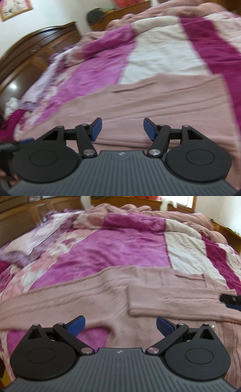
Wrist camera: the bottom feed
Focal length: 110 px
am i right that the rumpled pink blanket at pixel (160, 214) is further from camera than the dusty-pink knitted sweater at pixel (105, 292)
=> Yes.
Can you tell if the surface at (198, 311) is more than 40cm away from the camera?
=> No.
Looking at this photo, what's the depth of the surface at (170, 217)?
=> 81.8cm.
